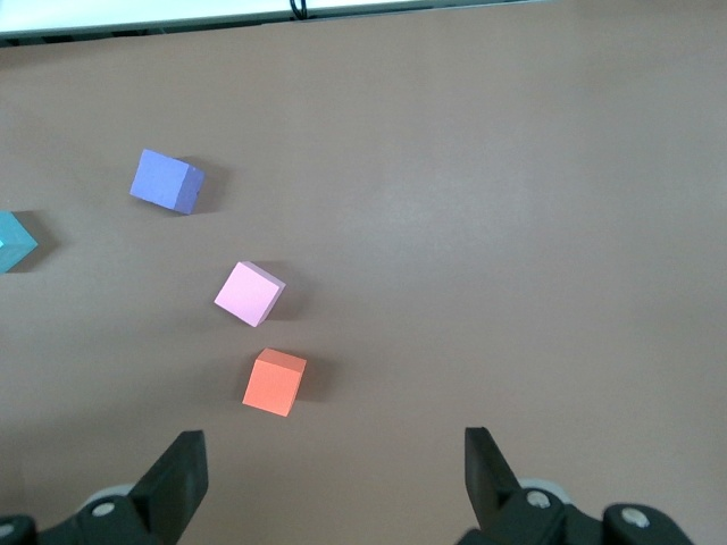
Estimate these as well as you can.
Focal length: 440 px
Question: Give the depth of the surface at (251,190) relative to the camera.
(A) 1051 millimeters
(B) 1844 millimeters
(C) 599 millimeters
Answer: C

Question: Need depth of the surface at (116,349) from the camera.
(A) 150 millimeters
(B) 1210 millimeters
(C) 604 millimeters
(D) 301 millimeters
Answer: C

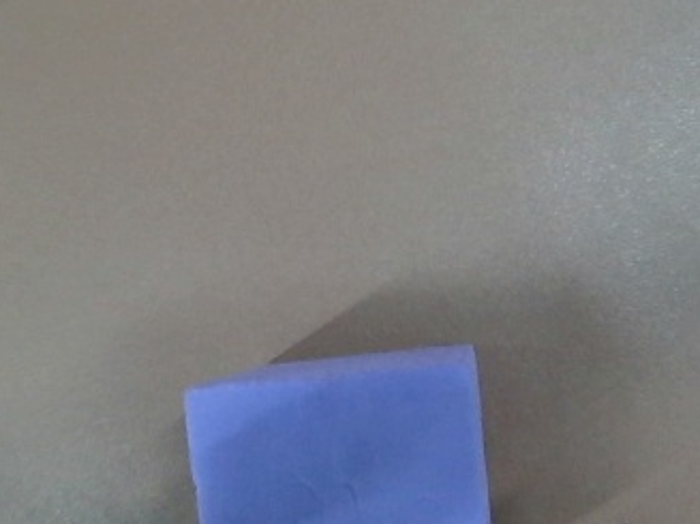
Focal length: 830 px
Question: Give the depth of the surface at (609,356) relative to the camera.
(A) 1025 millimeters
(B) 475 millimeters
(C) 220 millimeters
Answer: C

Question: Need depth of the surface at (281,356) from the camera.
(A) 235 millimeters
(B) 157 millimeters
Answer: A

